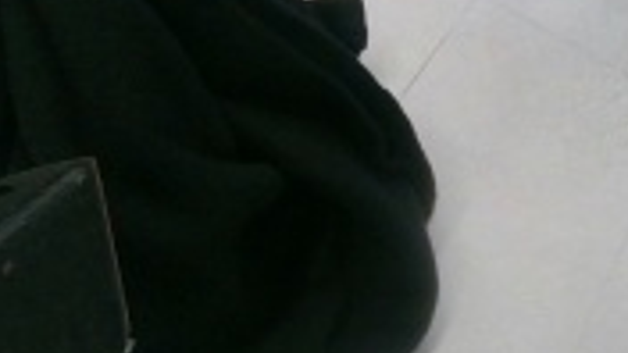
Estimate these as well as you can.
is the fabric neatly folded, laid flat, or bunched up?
bunched up
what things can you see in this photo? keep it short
a dark crumpled cloth, a pale surface, and a dark gripper part at the lower left edge
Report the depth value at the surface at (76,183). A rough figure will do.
Roughly 0.08 metres
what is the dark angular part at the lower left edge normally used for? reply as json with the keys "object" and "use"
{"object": "gripper finger", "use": "grasping and holding things"}
